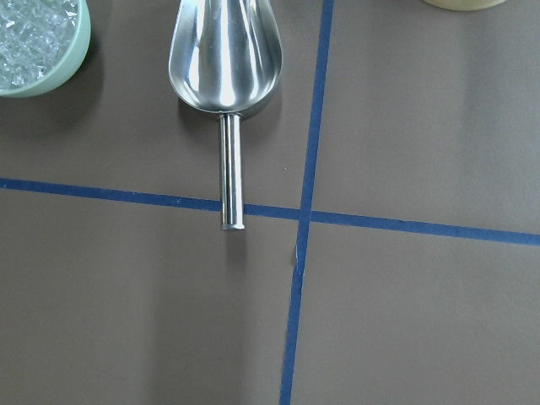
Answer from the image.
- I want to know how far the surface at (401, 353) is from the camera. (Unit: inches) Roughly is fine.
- 14 inches
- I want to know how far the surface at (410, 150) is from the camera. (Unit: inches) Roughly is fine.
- 14 inches
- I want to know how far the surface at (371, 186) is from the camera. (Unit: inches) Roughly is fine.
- 14 inches
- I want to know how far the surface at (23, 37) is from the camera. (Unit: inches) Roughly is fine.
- 13 inches
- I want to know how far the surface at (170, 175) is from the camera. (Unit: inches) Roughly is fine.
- 14 inches
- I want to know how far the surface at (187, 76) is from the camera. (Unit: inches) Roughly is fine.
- 13 inches
